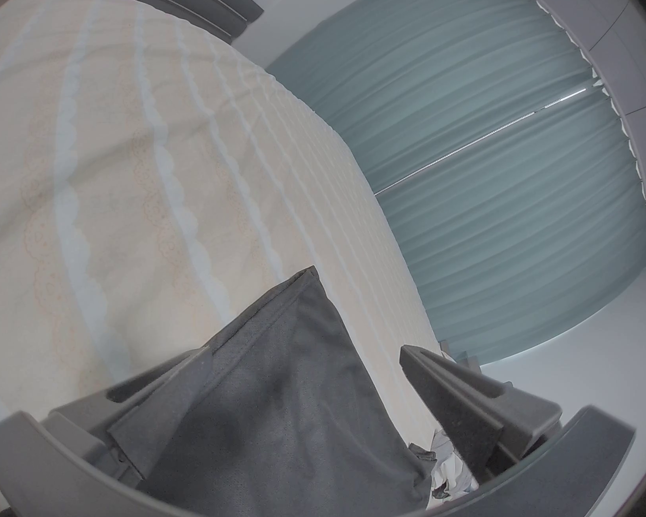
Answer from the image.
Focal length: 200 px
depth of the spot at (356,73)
1230 millimeters.

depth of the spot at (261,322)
152 millimeters.

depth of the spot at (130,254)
90 millimeters.

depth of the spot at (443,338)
1537 millimeters.

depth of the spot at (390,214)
1439 millimeters.

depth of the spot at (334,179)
516 millimeters.

